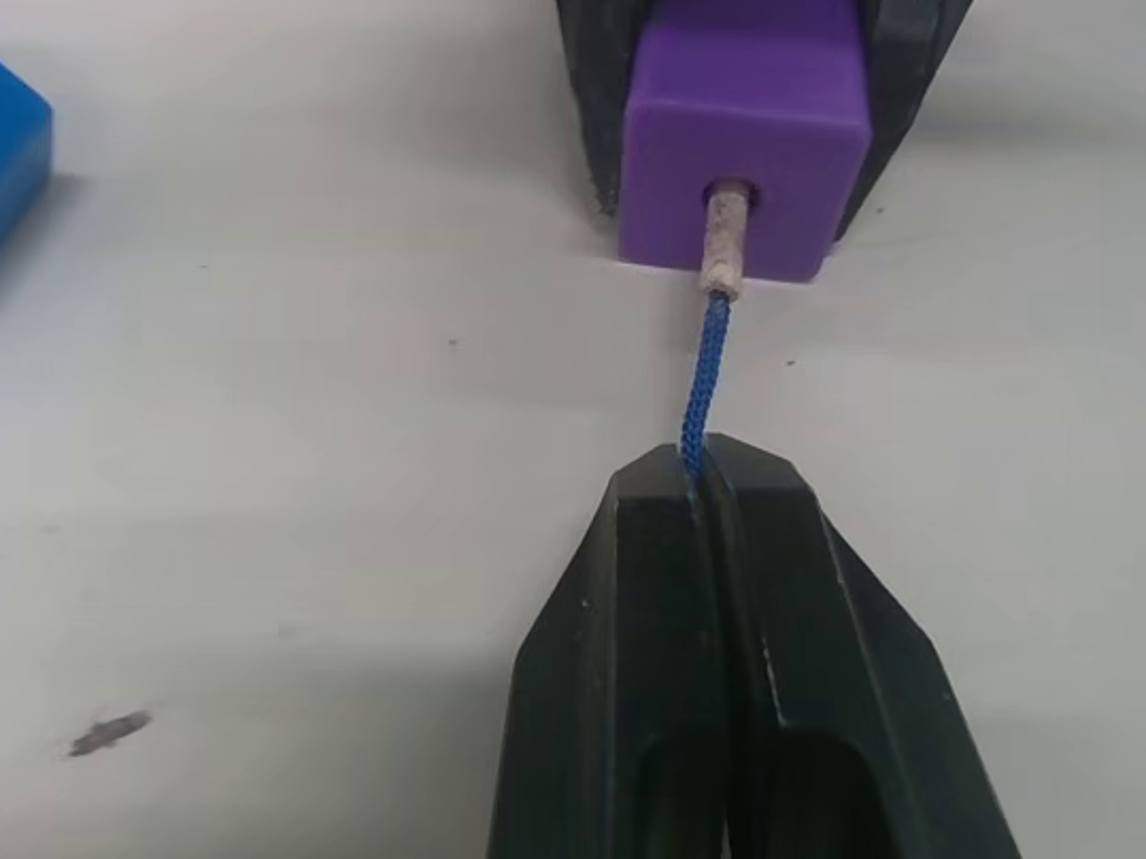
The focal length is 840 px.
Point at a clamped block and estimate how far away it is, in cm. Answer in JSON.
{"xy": [672, 43], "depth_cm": 10.8}
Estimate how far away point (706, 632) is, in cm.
6.5
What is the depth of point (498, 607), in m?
0.099
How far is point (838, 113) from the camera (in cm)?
10.3
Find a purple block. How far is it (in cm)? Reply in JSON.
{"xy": [749, 90], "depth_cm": 10.4}
